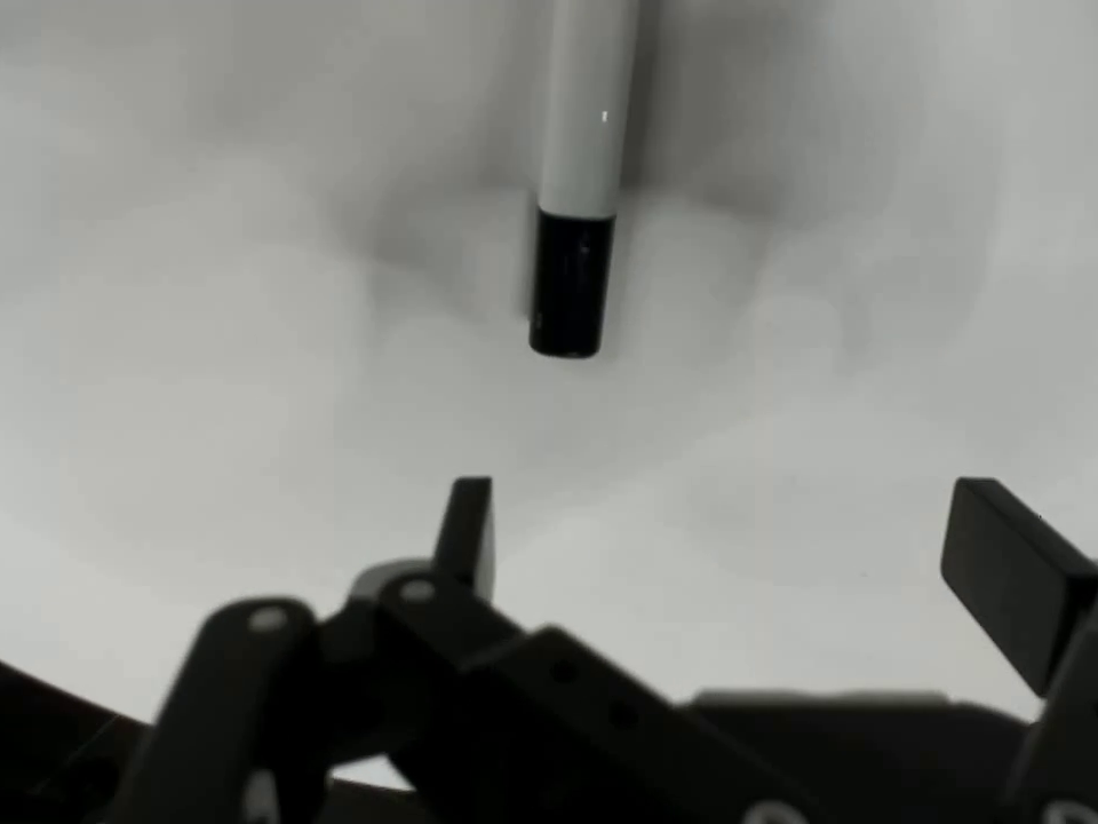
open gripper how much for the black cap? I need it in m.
0.018
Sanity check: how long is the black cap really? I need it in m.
0.036
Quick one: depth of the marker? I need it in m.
0.191
